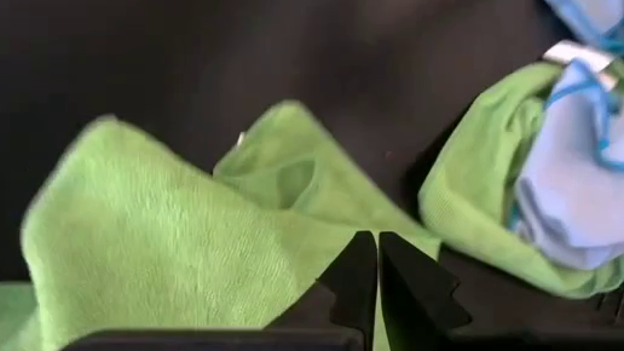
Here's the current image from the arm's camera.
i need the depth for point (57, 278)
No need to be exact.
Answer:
The camera is 0.18 meters from point (57, 278).
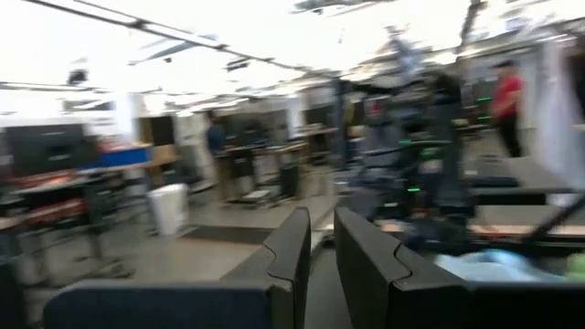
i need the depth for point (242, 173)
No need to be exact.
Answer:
The camera is 5.07 meters from point (242, 173).
